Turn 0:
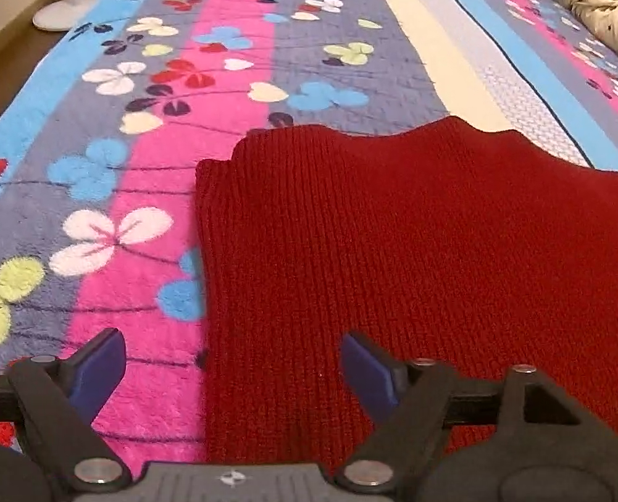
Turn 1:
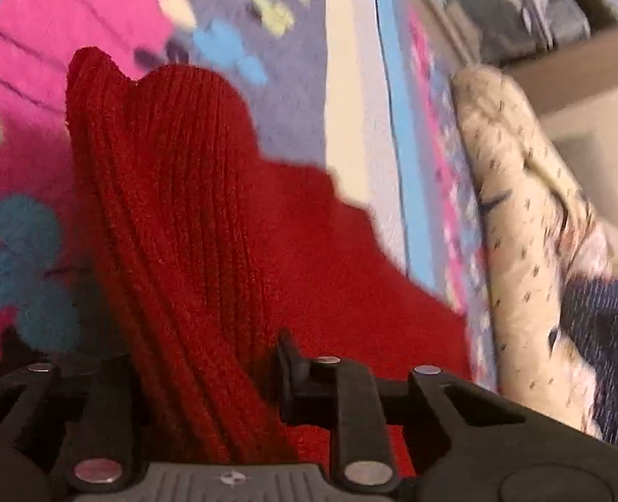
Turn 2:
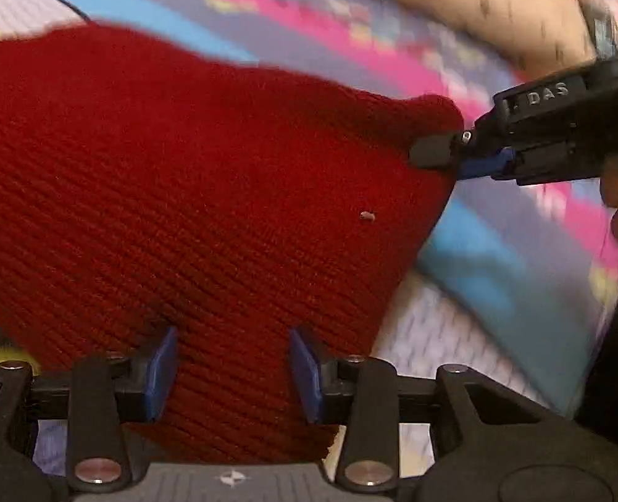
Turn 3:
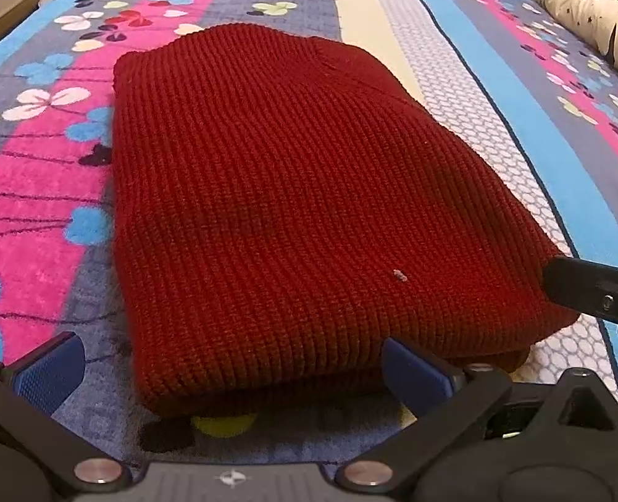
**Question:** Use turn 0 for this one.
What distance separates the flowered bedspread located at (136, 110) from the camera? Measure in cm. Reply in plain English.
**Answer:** The camera is 39.1 cm from the flowered bedspread located at (136, 110).

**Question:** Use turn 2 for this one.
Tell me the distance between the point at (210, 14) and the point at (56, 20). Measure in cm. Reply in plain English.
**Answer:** My estimate is 19.4 cm.

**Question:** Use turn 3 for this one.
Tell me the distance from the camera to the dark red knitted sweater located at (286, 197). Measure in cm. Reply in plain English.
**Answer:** The camera is 22.2 cm from the dark red knitted sweater located at (286, 197).

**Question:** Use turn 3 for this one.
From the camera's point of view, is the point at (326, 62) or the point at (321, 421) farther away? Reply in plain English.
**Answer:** The point at (326, 62), it's more distant.

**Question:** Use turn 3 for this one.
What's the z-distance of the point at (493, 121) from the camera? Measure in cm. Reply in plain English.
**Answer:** Somewhere near 50.8 cm.

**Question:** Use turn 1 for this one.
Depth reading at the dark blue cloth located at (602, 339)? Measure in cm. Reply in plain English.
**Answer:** Estimated at 125.6 cm.

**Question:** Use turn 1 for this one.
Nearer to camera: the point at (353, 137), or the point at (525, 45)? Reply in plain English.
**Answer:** The point at (353, 137) is closest.

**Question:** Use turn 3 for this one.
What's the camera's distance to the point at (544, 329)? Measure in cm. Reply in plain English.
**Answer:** Roughly 23.1 cm.

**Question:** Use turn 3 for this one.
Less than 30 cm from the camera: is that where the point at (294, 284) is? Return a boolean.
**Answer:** true

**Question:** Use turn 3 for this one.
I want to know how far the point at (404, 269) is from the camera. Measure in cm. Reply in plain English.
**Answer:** Maybe 21.2 cm.

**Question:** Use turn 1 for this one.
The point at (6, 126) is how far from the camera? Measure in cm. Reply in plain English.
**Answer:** Depth: 17.5 cm.

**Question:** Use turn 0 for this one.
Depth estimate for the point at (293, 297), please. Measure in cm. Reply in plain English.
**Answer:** About 25.4 cm.

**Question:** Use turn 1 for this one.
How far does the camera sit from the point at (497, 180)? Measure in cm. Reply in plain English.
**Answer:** Approximately 117.2 cm.

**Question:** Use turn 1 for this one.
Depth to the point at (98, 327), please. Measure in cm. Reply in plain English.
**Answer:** About 19.7 cm.

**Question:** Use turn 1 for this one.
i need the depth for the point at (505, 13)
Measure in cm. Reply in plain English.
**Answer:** Depth: 190.2 cm.

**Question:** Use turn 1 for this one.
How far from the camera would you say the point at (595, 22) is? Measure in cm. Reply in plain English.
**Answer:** Estimated at 200.4 cm.

